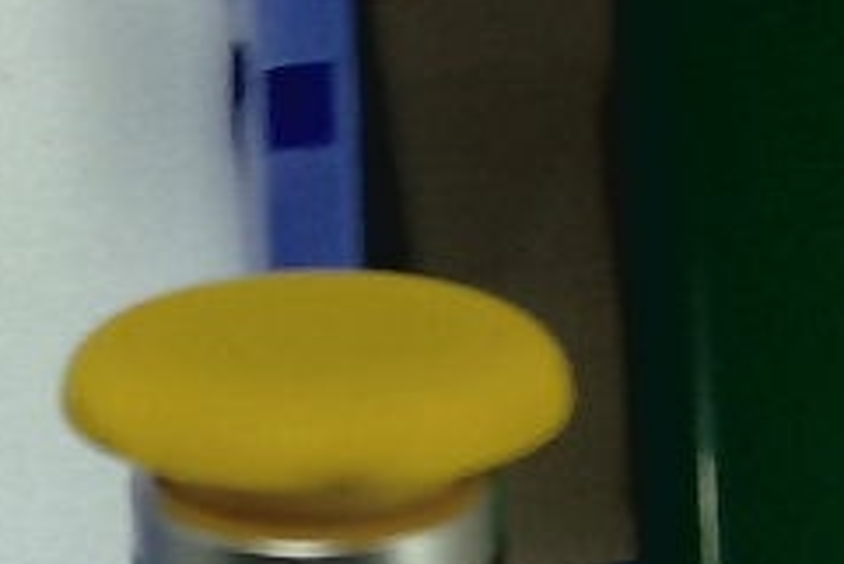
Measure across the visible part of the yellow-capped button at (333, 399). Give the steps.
Actual span ~ 4.4 cm
Endpoints: (68, 399), (572, 399)
Span in pixels = 572 - 68 = 504 px
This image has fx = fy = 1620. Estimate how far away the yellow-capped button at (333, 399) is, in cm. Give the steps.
Depth = focal length * actual span / span in pixels = 1620 * 4.4 / 504 = 14.1 cm
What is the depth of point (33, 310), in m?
0.31
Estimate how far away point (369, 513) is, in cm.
13.0
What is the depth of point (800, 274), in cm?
26.7
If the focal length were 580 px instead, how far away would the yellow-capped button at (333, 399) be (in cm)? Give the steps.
Depth = focal length * actual span / span in pixels = 580 * 4.4 / 504 = 5.1 cm
